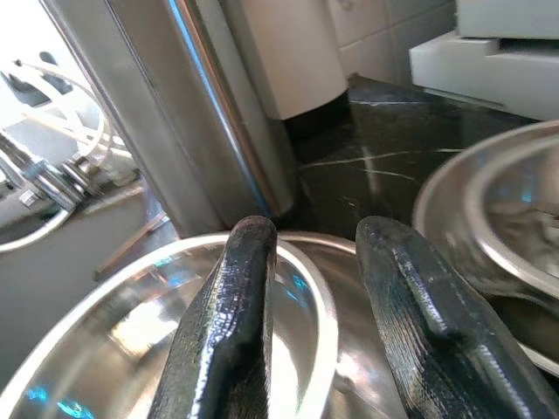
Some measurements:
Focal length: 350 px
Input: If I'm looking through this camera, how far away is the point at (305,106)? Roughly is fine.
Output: Roughly 39 centimeters from the viewpoint.
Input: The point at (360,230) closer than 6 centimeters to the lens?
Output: No.
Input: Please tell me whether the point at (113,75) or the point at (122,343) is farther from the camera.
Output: the point at (113,75)
